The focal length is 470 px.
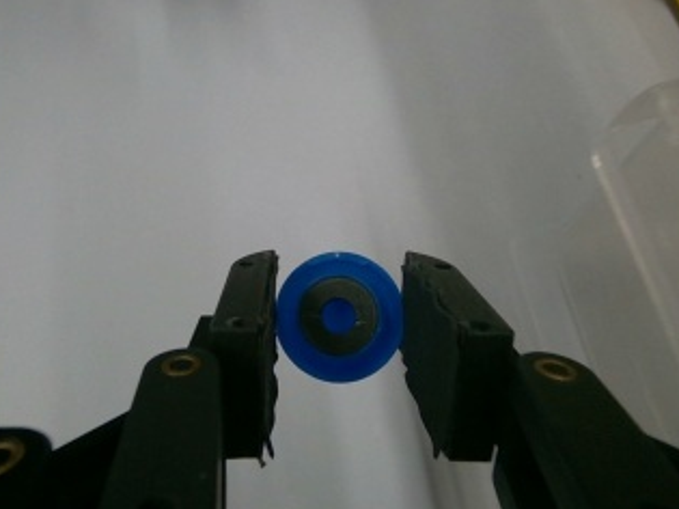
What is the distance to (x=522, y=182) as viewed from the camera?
0.644 feet

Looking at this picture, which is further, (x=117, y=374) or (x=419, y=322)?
(x=117, y=374)

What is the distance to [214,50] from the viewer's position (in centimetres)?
22.4

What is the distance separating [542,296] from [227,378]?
0.14 meters

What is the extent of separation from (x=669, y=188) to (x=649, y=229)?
0.02 metres

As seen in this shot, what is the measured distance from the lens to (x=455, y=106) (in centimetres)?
20.9

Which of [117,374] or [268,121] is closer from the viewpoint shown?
[117,374]

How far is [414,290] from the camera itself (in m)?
0.09

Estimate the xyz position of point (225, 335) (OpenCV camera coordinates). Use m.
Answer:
(-0.018, 0.013, 0.071)

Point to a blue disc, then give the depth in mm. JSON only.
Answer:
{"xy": [337, 318], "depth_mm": 87}

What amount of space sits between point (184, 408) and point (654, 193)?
19.5cm

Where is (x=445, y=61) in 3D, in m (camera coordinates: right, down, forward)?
(0.047, -0.087, 0.217)

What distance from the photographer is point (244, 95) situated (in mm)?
215

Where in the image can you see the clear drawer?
(671, 212)

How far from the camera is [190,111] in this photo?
0.21m

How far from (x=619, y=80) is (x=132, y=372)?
0.23 metres

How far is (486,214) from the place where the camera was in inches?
7.57

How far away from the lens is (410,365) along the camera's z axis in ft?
0.30
